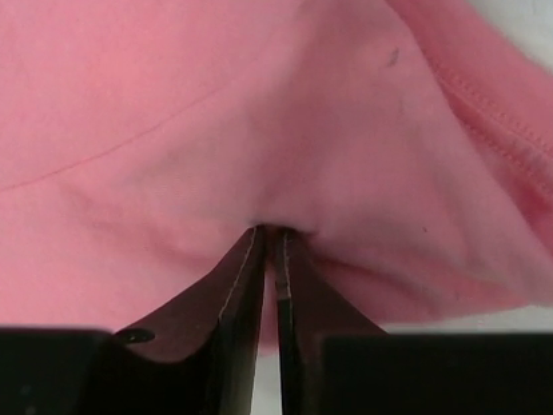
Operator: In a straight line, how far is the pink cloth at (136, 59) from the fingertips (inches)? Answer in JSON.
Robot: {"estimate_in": 2.5}
